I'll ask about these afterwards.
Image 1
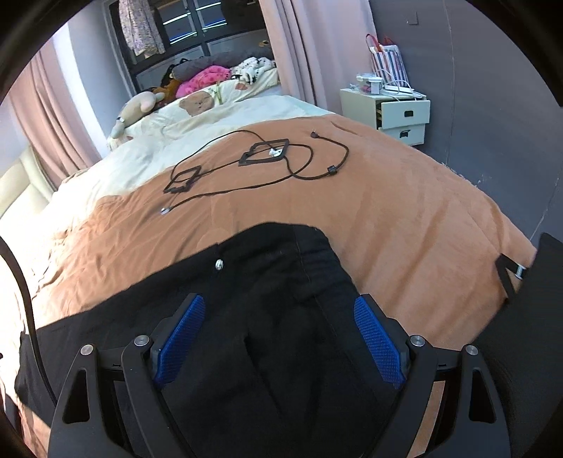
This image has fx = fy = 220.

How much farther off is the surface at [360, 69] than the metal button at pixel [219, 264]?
725 millimetres.
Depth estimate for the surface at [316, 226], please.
293 millimetres.
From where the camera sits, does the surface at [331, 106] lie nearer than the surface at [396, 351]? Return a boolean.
False
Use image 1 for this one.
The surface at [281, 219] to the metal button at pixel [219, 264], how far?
113 millimetres.
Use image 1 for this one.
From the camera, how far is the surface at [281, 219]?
314 millimetres.
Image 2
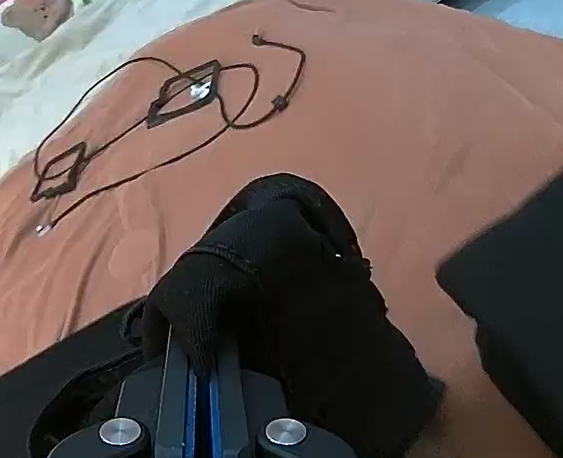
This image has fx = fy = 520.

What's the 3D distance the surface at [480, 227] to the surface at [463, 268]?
90 millimetres.
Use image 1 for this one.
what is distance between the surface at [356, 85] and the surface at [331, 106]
225 millimetres.
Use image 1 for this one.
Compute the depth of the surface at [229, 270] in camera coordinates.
244 millimetres.
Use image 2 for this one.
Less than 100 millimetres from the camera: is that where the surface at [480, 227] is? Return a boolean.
False
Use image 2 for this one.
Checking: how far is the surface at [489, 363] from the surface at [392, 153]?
154 millimetres.
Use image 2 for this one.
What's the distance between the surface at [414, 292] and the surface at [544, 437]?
102 millimetres.
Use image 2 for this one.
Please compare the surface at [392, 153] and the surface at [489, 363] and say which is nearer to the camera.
The surface at [489, 363].
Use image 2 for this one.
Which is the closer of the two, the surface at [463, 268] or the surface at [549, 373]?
The surface at [549, 373].
